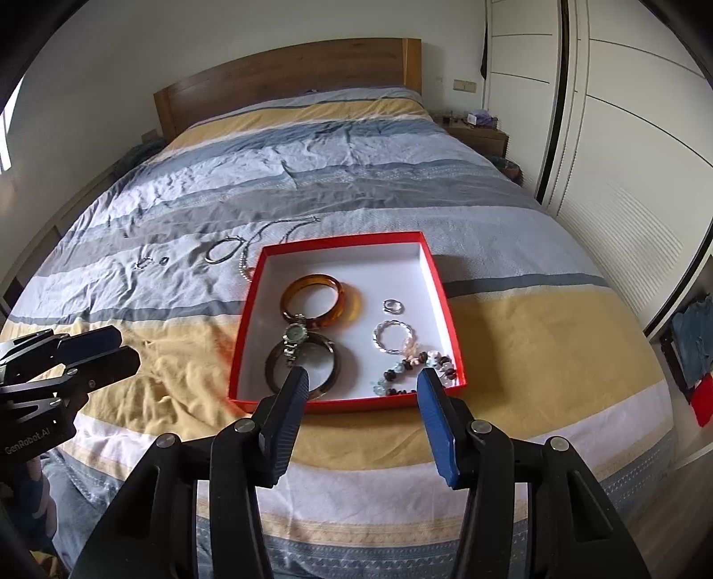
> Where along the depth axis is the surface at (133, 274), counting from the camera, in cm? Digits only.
38.2
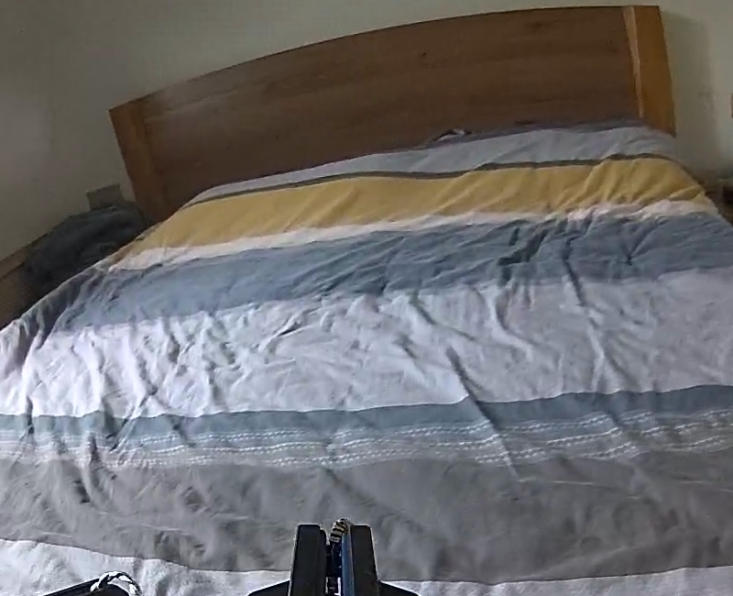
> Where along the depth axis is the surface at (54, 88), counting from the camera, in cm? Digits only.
186.6
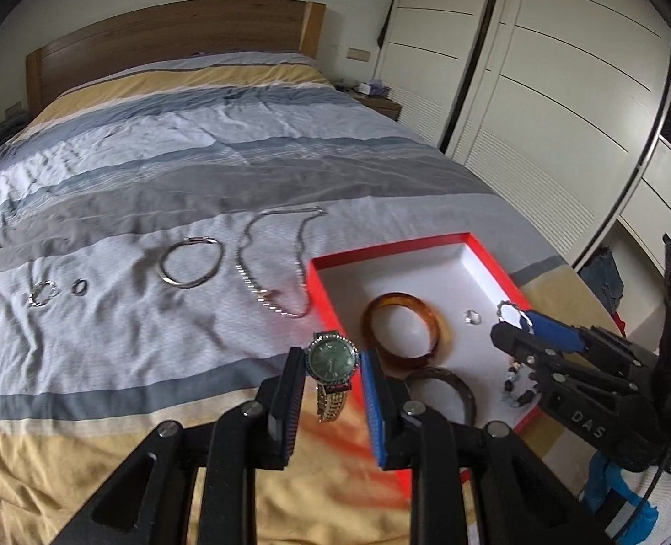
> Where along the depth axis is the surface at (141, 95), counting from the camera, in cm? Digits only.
74.4
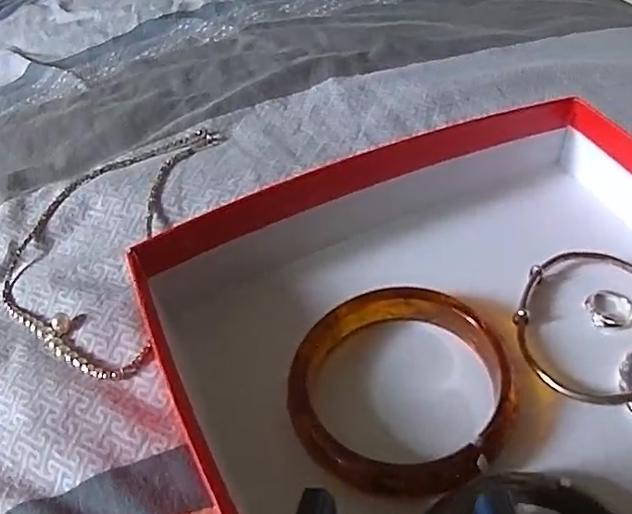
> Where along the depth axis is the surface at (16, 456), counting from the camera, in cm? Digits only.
17.7
